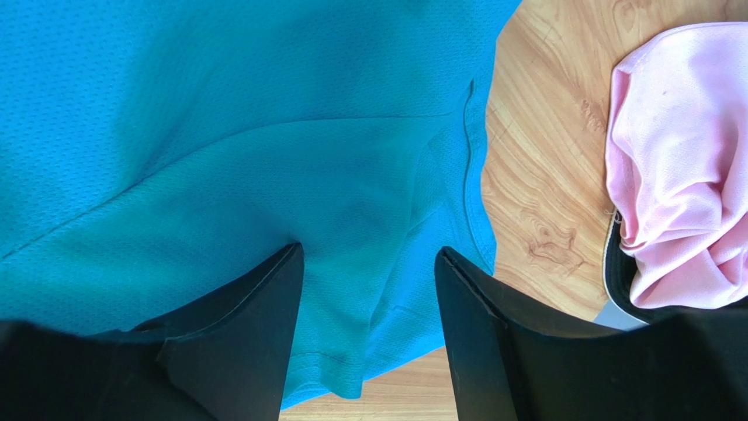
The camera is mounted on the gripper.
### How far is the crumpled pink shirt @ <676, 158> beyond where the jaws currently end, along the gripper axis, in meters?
About 0.100 m along the axis.

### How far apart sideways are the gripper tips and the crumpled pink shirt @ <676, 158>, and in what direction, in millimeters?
I'd say 202 mm to the right.

